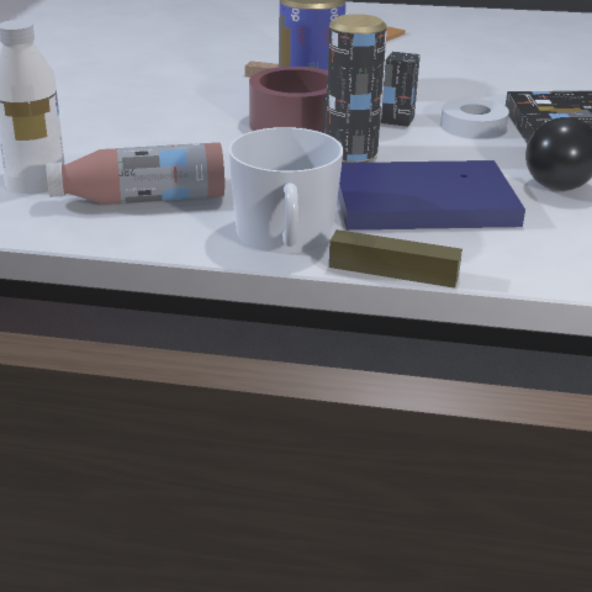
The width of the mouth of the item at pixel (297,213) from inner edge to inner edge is 3.5in.
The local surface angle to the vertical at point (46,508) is 0°.
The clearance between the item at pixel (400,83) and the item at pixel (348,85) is 2.7in.
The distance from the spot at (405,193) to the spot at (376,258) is 4.7in.
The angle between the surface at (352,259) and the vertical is 0°.
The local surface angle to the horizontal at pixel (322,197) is 86°.
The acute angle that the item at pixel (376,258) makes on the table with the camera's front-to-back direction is 74°.
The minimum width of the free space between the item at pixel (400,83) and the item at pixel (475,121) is 1.2in.
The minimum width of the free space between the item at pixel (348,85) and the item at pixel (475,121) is 3.8in.
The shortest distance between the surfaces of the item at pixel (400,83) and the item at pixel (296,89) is 1.7in.
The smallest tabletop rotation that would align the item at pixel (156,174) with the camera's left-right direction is 11°.
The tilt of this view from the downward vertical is 59°.
